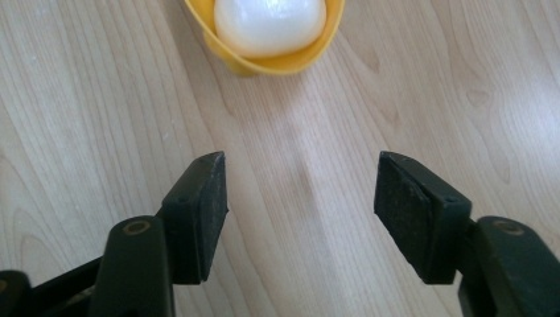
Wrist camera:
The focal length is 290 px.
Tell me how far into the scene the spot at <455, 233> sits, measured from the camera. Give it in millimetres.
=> approximately 69 mm
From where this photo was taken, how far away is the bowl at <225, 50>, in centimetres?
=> approximately 12.8 cm
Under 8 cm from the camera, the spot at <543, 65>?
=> nope
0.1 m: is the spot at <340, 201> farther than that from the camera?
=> yep
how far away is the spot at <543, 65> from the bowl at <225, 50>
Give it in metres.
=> approximately 0.209 m
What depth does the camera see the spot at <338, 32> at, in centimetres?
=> approximately 18.0 cm
